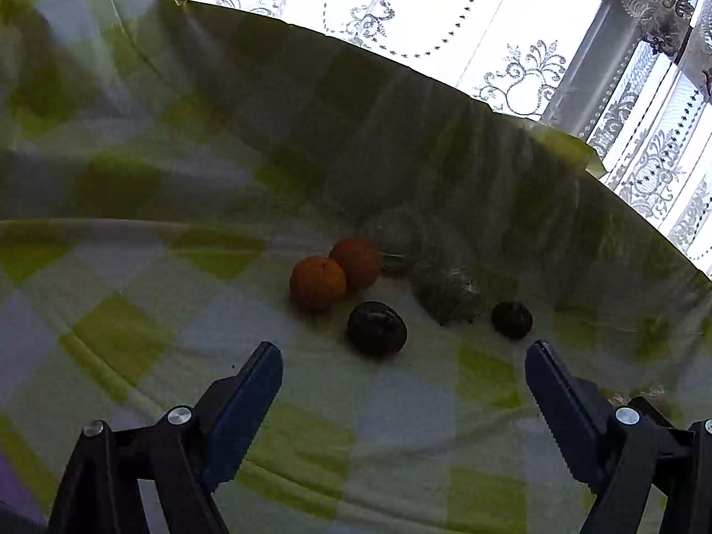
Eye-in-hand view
how wide would u say the dark brown round fruit near 376,329 is
Spell it out. four centimetres
How far away from the viewer does the dark brown round fruit near 376,329 sit? Spell it out. twenty-one centimetres
